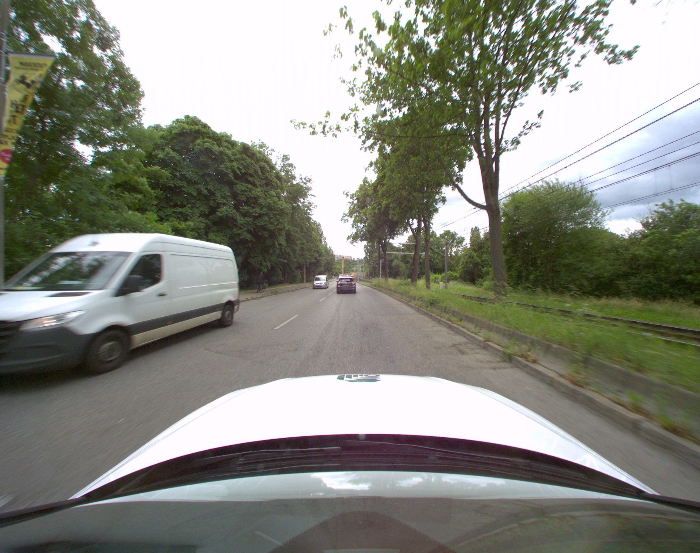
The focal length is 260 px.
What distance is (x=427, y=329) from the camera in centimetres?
728

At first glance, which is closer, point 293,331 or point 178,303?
point 178,303

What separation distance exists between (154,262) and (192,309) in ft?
5.08

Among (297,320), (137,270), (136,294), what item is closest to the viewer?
(136,294)

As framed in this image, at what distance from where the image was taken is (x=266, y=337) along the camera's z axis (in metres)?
6.40

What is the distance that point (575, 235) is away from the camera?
20.7 meters

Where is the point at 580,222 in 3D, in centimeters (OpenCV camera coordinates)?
(1768, -405, 2054)

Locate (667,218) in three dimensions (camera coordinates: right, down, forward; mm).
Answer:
(17198, -3091, 14428)

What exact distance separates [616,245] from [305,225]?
120ft

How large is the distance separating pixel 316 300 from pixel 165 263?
438 inches

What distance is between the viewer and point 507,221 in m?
25.9

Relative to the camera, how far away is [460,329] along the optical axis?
6.82 m

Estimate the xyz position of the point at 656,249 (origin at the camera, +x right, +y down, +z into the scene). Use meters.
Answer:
(17.00, -1.39, 14.79)

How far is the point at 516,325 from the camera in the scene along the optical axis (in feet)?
17.8

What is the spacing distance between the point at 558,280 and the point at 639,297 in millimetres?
7529

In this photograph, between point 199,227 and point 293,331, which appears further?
point 199,227

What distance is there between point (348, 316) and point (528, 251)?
24233 mm

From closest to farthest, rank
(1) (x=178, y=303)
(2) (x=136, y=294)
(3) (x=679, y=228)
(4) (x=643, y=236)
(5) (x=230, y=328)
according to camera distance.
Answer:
(2) (x=136, y=294) < (1) (x=178, y=303) < (5) (x=230, y=328) < (3) (x=679, y=228) < (4) (x=643, y=236)

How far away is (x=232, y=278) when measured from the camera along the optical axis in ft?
28.7

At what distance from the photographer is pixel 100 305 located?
448 centimetres

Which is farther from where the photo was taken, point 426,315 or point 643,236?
point 643,236

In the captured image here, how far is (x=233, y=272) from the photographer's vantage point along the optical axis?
28.8ft

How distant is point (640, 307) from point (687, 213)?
5272 millimetres
